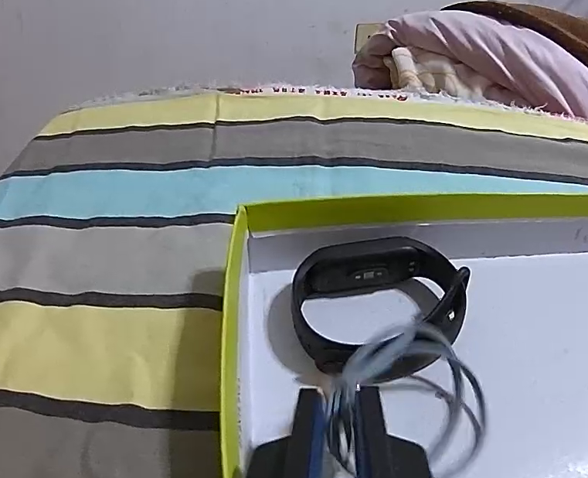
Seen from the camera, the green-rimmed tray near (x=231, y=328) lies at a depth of 13.5 centimetres.
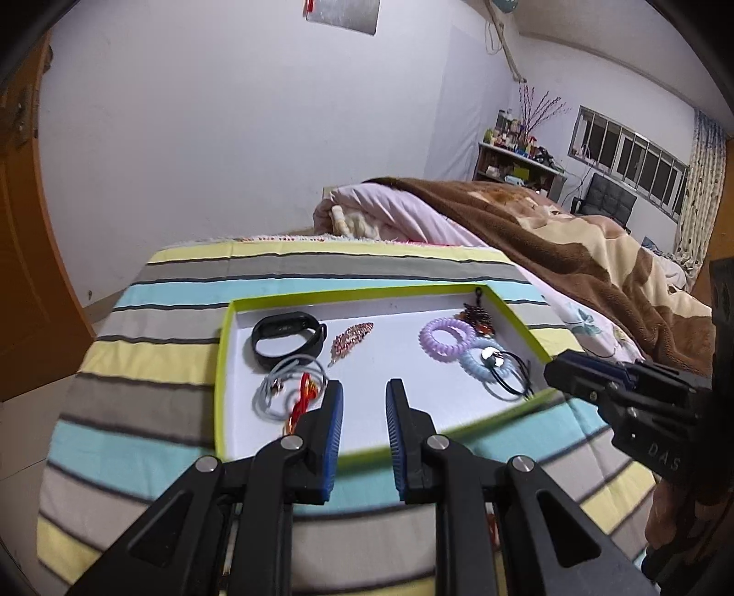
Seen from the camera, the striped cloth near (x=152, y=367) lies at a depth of 19.7 centimetres.
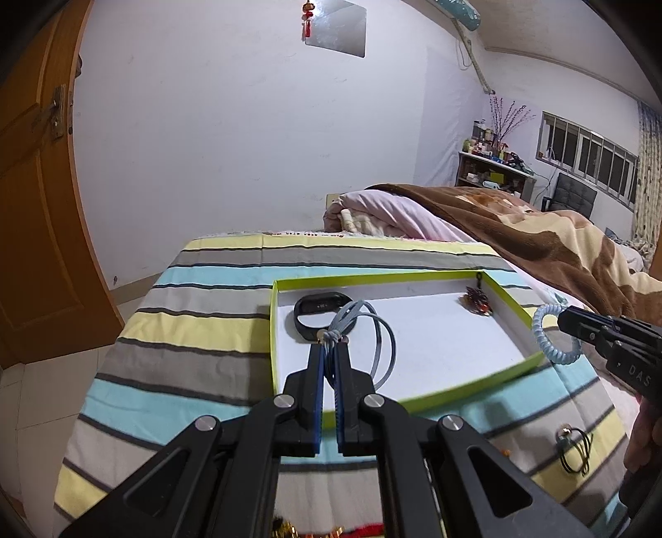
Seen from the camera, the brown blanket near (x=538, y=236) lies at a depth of 55.5 centimetres.
